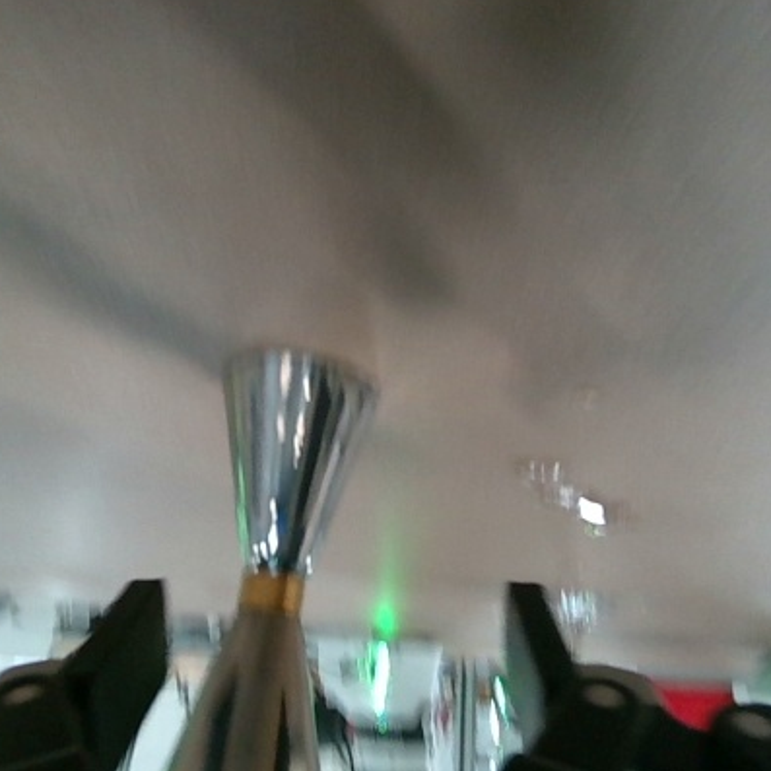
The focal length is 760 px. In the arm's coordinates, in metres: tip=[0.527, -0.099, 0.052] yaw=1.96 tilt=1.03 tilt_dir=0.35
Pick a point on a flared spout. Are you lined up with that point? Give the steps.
Flared spout: at (288, 443)
Where the gripper would land if lowered straight down: (333, 640)
Gap right in the picture ≈ -0.014 m
Gap up in the picture ≈ 0.006 m
Picture right, in the arm's axes = (cos(yaw), sin(yaw)) = (cos(1.96), sin(1.96)) = (-0.379, 0.925)
Picture up, in the arm's axes = (-sin(yaw), cos(yaw)) = (-0.925, -0.379)
Move = gap right * picture right + gap up * picture up = -0.014 * (-0.379, 0.925) + 0.006 * (-0.925, -0.379) = (0.000, -0.015) m
Target = tip + move = (0.527, -0.099) + (0.000, -0.015) = (0.527, -0.114) m
Distance to move = sqrt(0.000^2 + (-0.015)^2) = 0.015 m
Lined up (within 0.02 m)? 0.015 < 0.02, so yes
